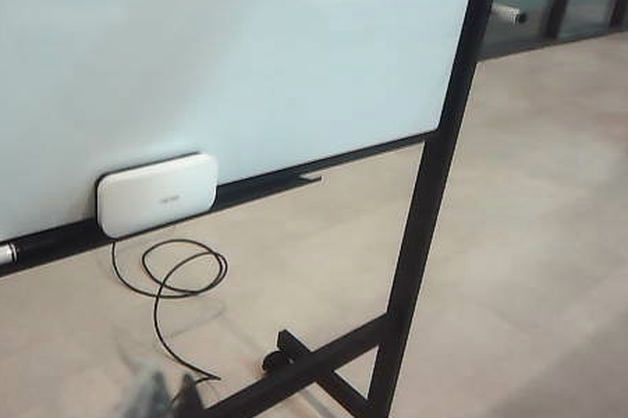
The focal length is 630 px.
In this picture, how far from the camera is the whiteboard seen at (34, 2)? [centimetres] 49.2
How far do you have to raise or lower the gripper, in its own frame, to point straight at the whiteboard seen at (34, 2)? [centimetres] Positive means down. 6.3
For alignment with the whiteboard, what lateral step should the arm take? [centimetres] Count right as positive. -14.8
